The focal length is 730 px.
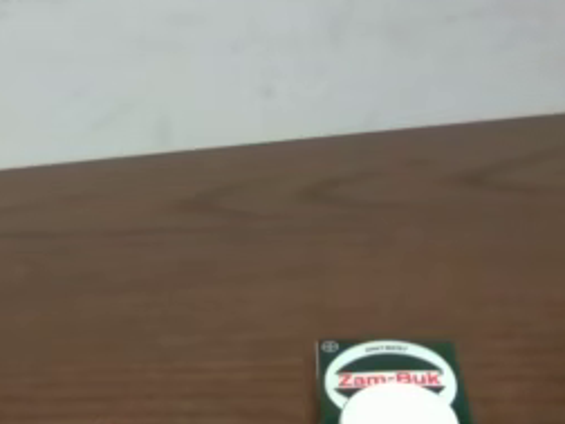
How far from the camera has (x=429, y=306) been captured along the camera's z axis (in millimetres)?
412

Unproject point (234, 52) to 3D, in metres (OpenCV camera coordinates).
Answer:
(-0.040, -0.124, 0.581)

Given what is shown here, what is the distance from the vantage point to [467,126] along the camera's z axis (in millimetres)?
624

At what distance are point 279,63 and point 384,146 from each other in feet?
0.350

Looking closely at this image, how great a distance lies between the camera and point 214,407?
349 mm

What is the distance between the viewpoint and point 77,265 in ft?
1.544

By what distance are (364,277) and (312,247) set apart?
0.046 metres

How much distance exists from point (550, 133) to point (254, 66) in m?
0.237

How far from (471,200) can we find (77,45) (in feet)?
1.045

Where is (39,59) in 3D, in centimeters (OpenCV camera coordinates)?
(-19.4, -12.1, 57.0)

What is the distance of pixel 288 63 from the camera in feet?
1.932

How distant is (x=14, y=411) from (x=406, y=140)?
37.9 cm

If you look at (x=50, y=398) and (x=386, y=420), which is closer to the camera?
(x=386, y=420)

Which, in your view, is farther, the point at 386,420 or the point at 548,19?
the point at 548,19

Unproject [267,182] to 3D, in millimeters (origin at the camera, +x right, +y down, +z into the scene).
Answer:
(-13, -21, 558)

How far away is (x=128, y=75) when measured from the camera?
0.583m

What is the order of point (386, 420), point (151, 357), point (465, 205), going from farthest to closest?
point (465, 205)
point (151, 357)
point (386, 420)

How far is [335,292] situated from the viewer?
428mm

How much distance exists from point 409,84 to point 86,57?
0.258 m

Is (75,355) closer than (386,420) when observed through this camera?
No

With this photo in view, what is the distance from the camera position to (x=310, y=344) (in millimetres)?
388

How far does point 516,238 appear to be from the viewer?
18.35 inches

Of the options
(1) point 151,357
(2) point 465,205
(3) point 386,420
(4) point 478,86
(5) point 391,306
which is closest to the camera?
(3) point 386,420
